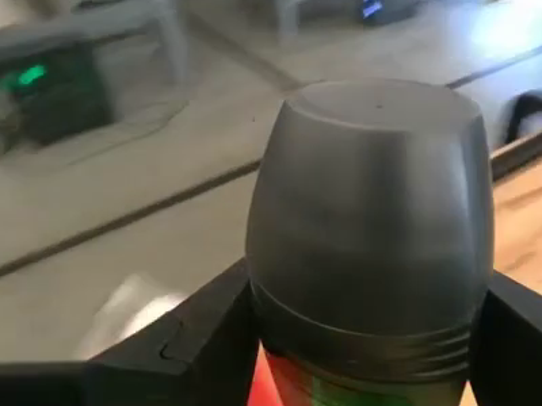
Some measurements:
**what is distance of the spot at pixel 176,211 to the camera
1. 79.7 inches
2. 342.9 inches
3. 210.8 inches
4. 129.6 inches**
1.

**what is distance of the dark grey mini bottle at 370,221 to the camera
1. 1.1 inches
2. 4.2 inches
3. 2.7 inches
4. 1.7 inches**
3.

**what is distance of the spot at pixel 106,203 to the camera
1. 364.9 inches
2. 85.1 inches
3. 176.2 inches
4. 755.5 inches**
2.

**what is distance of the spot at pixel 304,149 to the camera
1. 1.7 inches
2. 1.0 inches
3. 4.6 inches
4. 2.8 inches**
4.

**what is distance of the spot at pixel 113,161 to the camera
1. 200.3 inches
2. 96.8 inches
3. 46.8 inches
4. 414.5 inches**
2.

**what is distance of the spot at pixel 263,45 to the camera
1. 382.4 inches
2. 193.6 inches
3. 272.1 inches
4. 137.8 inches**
4.

